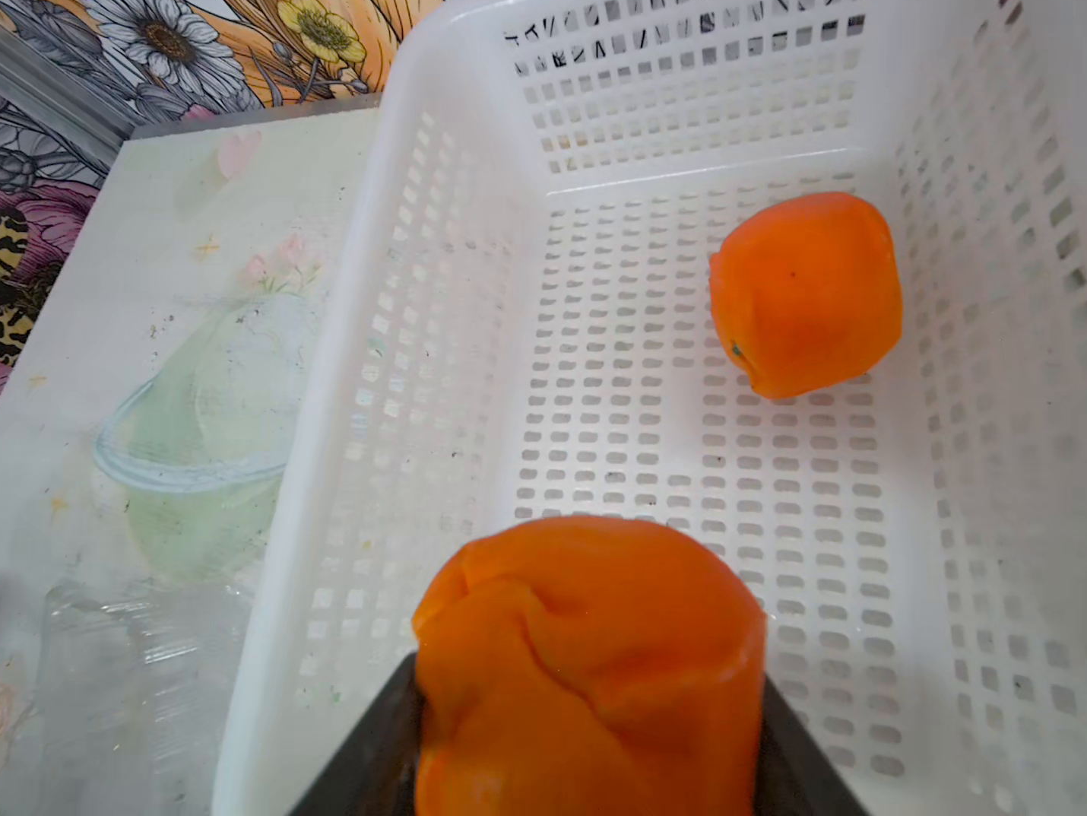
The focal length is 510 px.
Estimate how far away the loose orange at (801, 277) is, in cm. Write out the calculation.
Physical size ≈ 7.1 cm
Edge pixels: (779, 204), (835, 384)
Apparent size = √((835 − 779)² + (384 − 204)²) = 189 px
Distance = focal length × physical size ÷ apparent size = 510 × 7.1 ÷ 189 = 19.2 cm
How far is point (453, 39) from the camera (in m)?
0.250
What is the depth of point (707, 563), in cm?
9.0
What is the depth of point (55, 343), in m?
0.461
